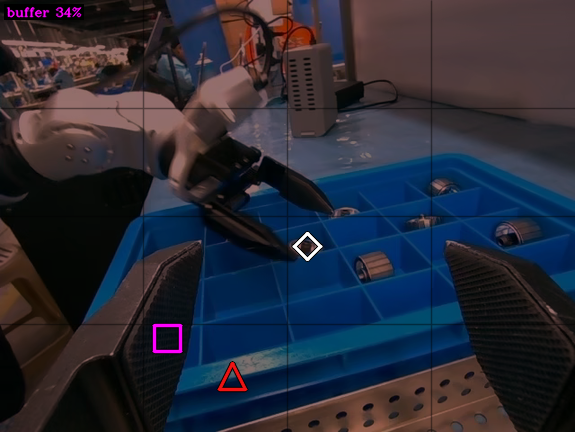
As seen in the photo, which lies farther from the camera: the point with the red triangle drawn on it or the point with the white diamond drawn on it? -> point with the white diamond drawn on it
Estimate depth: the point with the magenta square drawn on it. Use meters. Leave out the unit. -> 0.074
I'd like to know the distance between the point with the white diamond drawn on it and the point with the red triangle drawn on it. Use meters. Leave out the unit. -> 0.161
